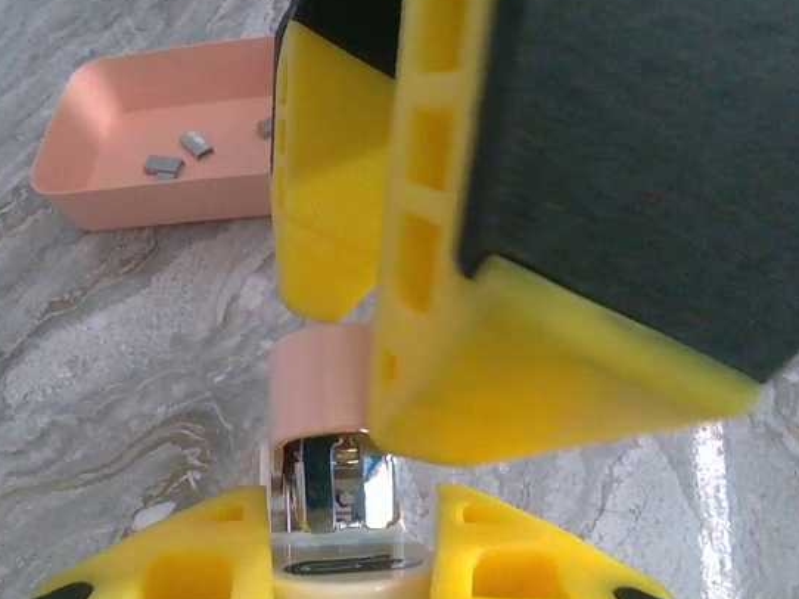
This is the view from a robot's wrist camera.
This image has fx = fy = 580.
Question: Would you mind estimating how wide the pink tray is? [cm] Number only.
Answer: 14.1

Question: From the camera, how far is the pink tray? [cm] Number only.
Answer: 43.3

